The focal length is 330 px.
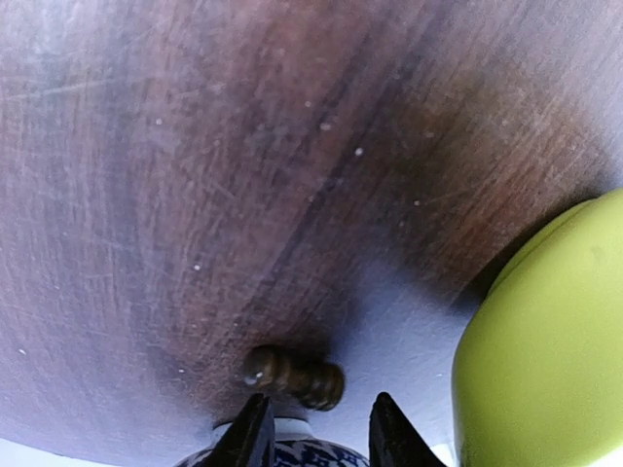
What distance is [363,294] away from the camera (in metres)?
0.075

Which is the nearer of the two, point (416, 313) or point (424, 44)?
point (424, 44)

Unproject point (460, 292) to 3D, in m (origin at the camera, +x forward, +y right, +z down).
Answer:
(0.085, 0.040, 0.017)

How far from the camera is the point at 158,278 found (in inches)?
2.37

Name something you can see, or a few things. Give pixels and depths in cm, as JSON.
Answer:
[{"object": "lime-green bowl", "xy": [545, 359], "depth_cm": 4.6}, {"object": "table", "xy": [194, 147], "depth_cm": 4.4}]

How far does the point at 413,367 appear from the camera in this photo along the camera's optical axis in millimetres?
116

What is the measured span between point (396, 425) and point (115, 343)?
0.248 feet

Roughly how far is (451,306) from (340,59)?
0.076 m

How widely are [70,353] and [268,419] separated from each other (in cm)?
6.3

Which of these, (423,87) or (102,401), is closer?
(423,87)

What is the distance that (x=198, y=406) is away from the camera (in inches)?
4.32

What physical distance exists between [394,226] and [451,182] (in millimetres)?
14

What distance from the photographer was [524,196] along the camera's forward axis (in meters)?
0.064

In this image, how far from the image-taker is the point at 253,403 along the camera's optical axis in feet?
0.273

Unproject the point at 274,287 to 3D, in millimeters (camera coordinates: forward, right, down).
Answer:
(68, -9, 12)

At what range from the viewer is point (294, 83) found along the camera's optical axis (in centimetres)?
4.1

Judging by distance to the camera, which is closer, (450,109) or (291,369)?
(450,109)

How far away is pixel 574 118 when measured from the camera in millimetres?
51
